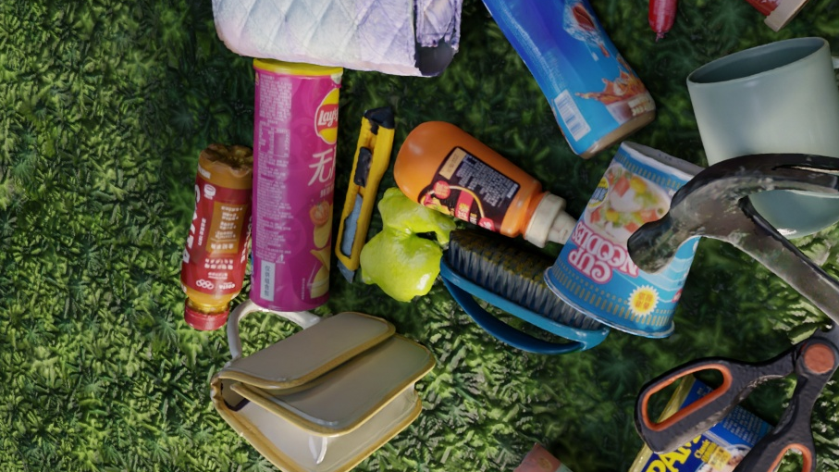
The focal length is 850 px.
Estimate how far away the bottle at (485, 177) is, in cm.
64.3
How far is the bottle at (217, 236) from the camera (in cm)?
78.2
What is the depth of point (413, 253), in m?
0.689
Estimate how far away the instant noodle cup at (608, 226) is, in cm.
58.1
